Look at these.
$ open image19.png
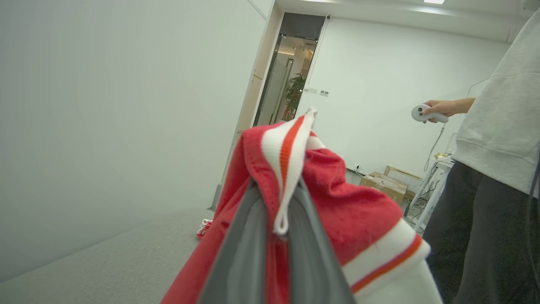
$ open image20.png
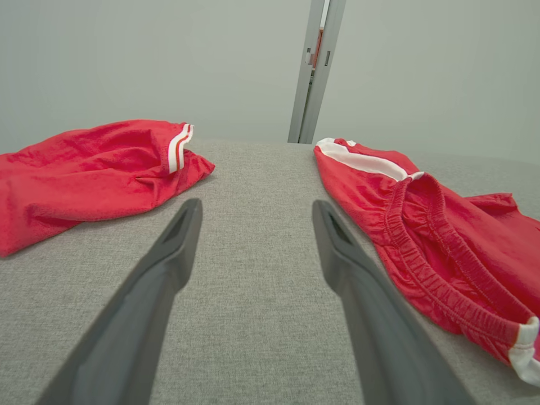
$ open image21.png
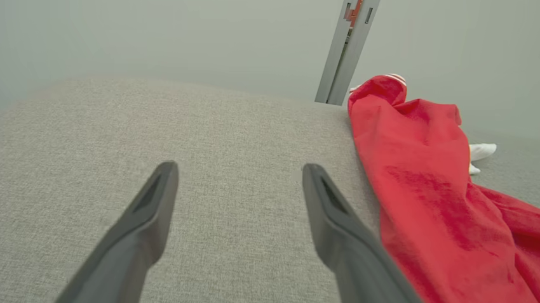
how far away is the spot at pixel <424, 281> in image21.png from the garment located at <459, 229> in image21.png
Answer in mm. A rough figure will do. 65
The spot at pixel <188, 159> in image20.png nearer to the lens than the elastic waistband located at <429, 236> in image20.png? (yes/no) no
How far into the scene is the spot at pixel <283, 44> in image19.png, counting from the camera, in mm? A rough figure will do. 3704
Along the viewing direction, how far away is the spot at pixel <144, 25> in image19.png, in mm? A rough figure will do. 610
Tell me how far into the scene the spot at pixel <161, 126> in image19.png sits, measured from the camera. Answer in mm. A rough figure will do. 797
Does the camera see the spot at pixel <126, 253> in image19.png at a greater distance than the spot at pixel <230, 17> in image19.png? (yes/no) no
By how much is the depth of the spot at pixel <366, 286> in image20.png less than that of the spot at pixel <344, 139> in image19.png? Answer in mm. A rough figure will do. 3108
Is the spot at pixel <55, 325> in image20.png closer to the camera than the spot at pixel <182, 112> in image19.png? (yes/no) yes
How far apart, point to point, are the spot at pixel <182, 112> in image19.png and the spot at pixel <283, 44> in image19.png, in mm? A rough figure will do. 3366
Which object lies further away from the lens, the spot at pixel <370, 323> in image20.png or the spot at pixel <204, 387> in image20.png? spot at pixel <204, 387> in image20.png
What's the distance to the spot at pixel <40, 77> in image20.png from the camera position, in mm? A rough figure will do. 619
